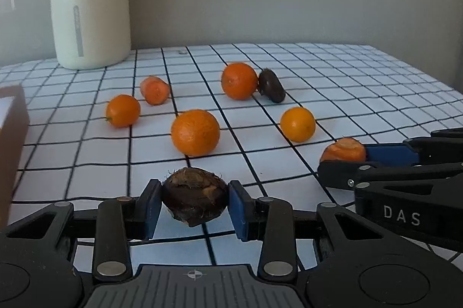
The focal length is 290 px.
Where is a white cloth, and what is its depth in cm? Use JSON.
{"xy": [348, 84], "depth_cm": 38.5}
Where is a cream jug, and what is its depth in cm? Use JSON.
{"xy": [89, 1], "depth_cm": 38.8}
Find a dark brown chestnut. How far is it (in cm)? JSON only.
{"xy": [194, 194], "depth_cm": 13.5}
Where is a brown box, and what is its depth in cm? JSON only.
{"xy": [2, 153], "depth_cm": 17.8}
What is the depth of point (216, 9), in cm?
54.9
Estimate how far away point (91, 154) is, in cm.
23.8
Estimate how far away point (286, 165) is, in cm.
22.6
